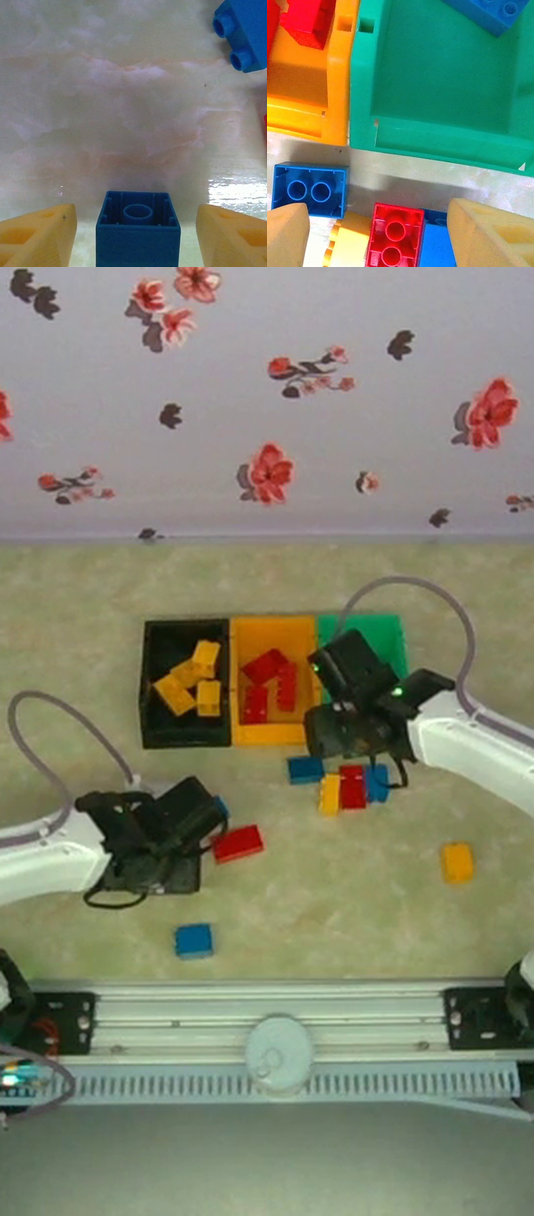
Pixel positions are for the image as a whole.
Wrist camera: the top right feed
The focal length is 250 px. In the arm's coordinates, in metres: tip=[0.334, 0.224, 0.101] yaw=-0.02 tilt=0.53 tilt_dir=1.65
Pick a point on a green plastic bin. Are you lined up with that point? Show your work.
Green plastic bin: at (447, 90)
Spot straight below the gripper: (384, 178)
Gap right in the picture ≈ 0.048 m
Gap up in the picture ≈ 0.062 m
Picture right, in the arm's axes = (cos(yaw), sin(yaw)) = (cos(-0.02), sin(-0.02)) = (1.000, -0.020)
Picture up, in the arm's axes = (-sin(yaw), cos(yaw)) = (0.020, 1.000)
Move = gap right * picture right + gap up * picture up = 0.048 * (1.000, -0.020) + 0.062 * (0.020, 1.000) = (0.049, 0.061) m
New position = tip + move = (0.334, 0.224) + (0.049, 0.061) = (0.383, 0.285) m
Distance to move = sqrt(0.049^2 + 0.061^2) = 0.078 m
Lined up (within 0.02 m)? 0.078 >= 0.02, so no
